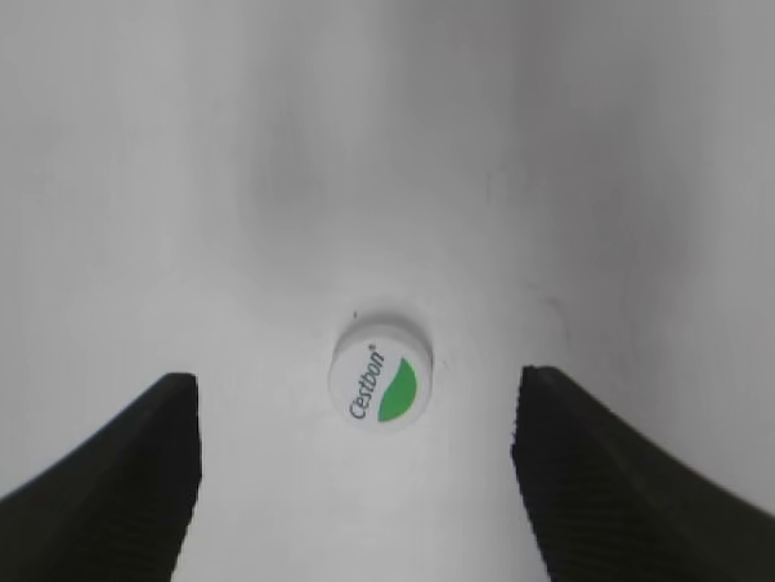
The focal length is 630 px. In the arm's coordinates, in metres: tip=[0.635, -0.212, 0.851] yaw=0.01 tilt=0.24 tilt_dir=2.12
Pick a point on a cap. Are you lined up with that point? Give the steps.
Cap: pixel (382, 379)
Where the gripper would land: (384, 320)
Offset right in the image ≈ 0.000 m
Offset up in the image ≈ -0.016 m
Image right, in the arm's axes = (cos(yaw), sin(yaw)) = (cos(0.01), sin(0.01)) = (1.000, 0.010)
Image up, in the arm's axes = (-sin(yaw), cos(yaw)) = (-0.010, 1.000)
Move = offset right × image right + offset up × image up = 0.000 × (1.000, 0.010) + (-0.016) × (-0.010, 1.000) = (0.000, -0.016) m
New position = tip + move = (0.635, -0.212) + (0.000, -0.016) = (0.635, -0.228) m
Distance to move = √(0.000² + (-0.016)²) = 0.016 m
Lined up (within 0.02 m)? 0.016 < 0.02, so yes
